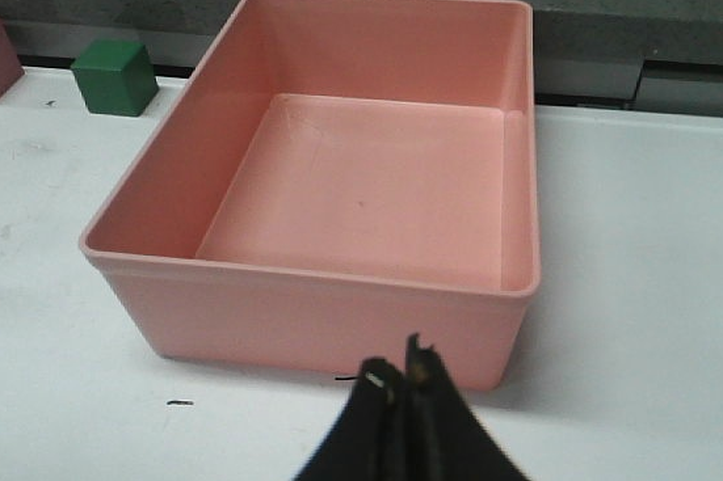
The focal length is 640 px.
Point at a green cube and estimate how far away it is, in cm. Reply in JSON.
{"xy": [113, 72], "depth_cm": 56.1}
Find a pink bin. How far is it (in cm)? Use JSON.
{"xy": [326, 203], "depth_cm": 50.3}
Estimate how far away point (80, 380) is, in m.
0.396
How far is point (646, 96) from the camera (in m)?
0.593
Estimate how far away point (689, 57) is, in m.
0.546
